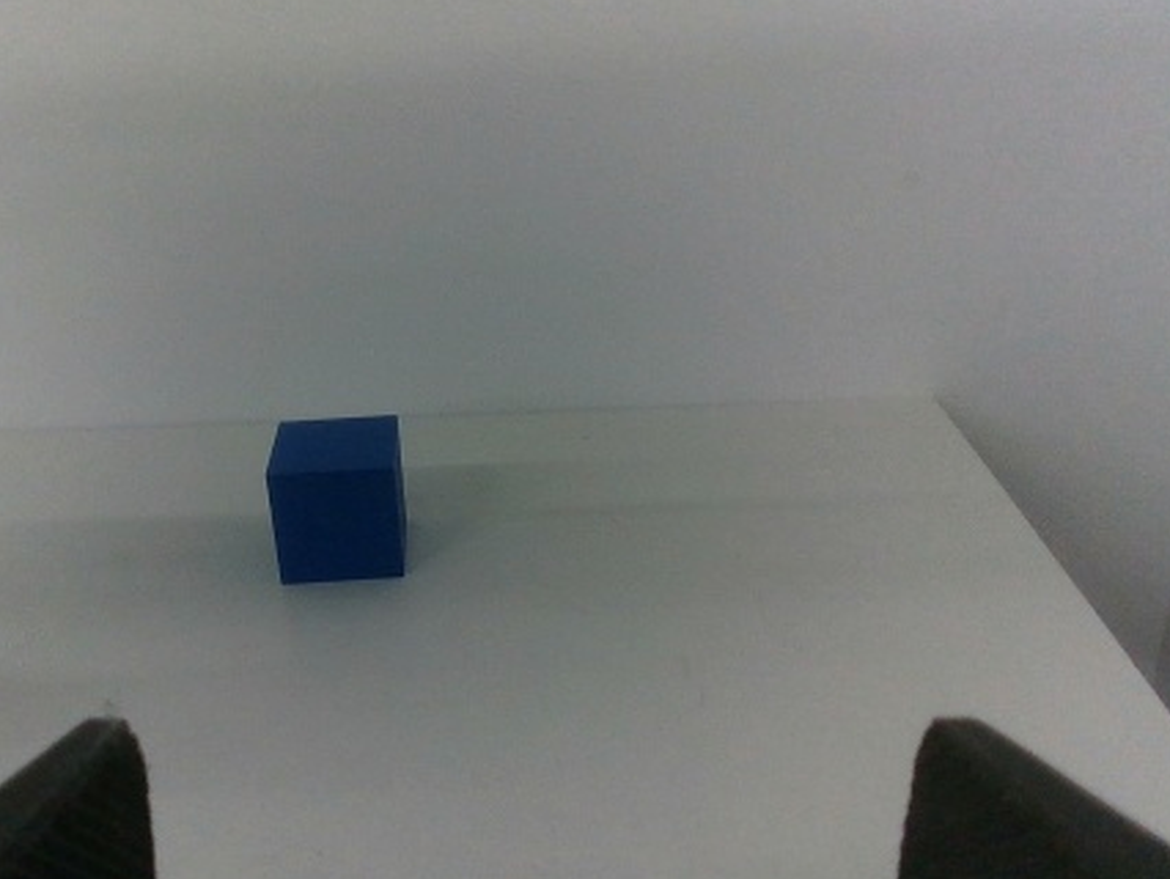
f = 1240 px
is the blue cube at (336,498) thinner than 10 centimeters across
Reply YES or NO.
Answer: YES
Estimate how far from the lens the blue cube at (336,498) is. (in cm)
Answer: 48.9 centimeters or so.
